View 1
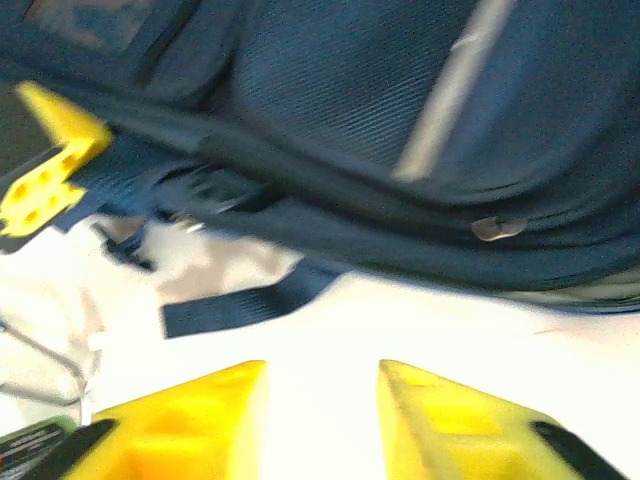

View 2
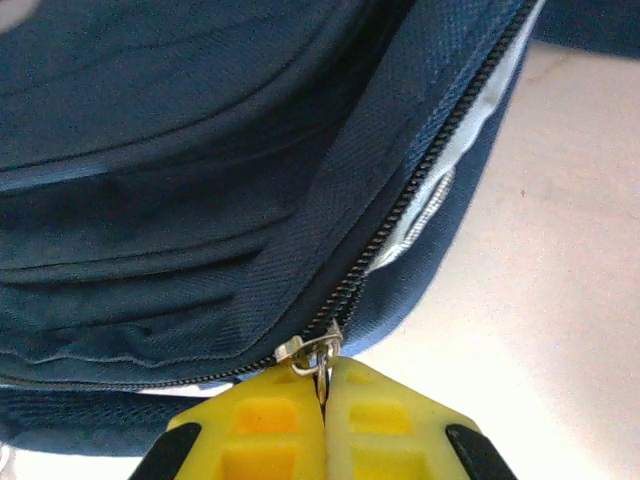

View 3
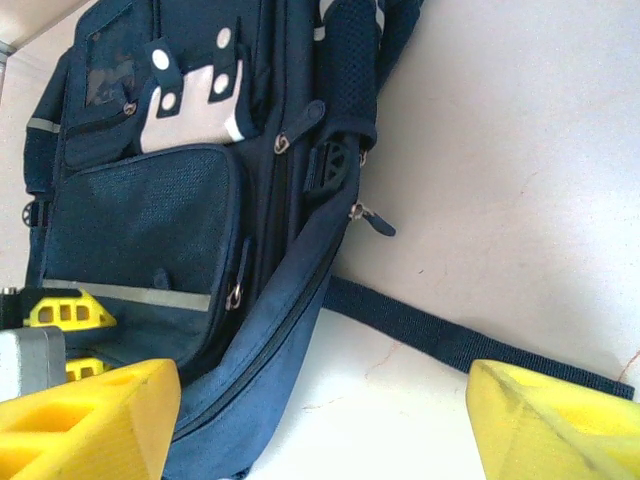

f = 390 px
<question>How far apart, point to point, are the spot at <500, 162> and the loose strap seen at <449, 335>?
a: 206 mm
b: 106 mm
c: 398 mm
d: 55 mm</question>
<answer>b</answer>
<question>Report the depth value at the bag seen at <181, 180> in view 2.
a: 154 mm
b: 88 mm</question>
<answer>a</answer>
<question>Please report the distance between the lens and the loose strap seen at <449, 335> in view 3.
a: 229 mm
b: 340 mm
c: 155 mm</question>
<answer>a</answer>
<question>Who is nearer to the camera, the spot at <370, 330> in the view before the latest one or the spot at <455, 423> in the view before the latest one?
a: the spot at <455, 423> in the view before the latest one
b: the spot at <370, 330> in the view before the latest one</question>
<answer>a</answer>
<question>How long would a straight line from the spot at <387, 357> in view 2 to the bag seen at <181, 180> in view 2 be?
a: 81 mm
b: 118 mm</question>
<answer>b</answer>
